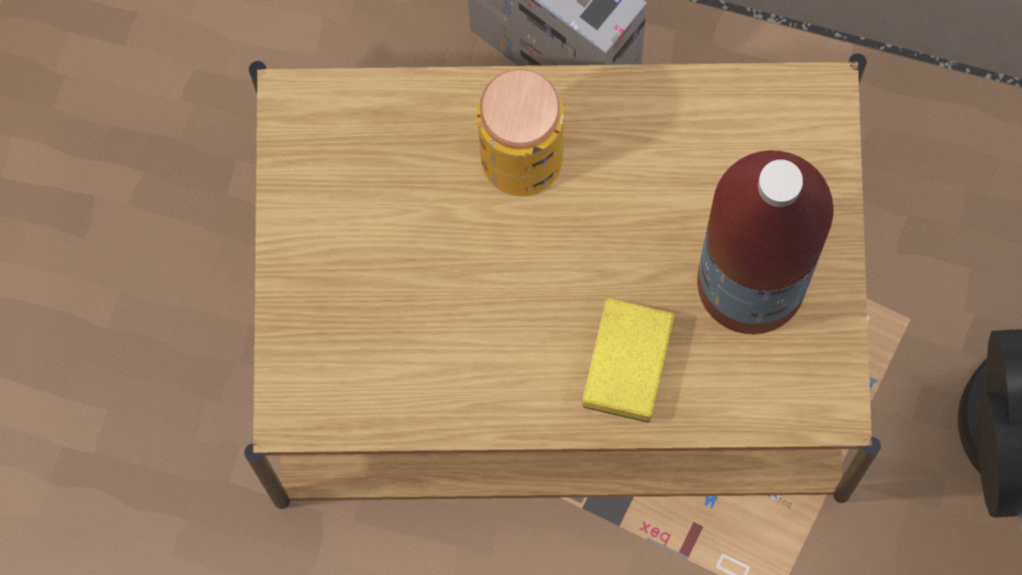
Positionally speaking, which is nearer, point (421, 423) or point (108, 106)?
point (421, 423)

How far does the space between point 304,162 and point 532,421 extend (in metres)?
0.282

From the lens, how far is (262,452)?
7.664ft

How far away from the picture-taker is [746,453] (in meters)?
2.569

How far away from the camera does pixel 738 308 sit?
227.3 centimetres

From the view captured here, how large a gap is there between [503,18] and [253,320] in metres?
0.349

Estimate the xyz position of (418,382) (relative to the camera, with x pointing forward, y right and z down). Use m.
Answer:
(2.347, -0.073, 0.076)

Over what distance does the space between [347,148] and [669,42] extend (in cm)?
40.8

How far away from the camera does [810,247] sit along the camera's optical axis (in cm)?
212.1

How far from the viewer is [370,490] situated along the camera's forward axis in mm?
2566

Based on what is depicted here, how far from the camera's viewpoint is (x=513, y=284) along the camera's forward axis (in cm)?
236.4

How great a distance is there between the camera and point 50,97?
2.667 m

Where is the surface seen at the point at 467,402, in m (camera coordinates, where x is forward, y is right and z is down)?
(2.343, -0.035, 0.091)

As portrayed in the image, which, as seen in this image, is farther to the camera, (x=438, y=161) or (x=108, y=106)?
(x=108, y=106)

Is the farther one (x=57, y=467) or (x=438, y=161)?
(x=57, y=467)

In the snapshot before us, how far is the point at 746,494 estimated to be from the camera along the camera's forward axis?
2.571m

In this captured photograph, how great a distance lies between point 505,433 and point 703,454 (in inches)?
11.44
